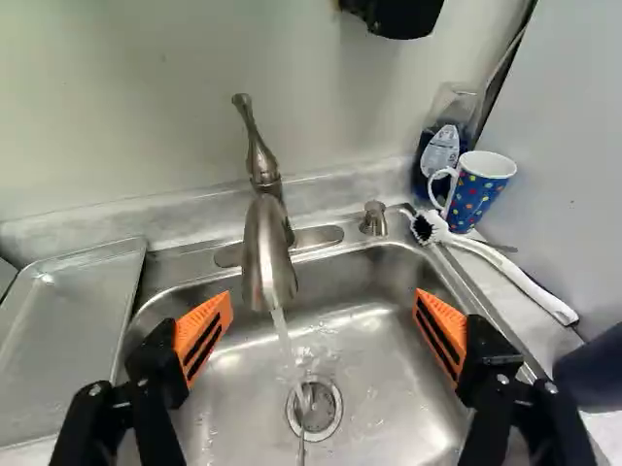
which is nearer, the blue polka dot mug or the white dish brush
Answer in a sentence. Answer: When the blue polka dot mug and the white dish brush are compared by distance to the camera, the closer is the blue polka dot mug.
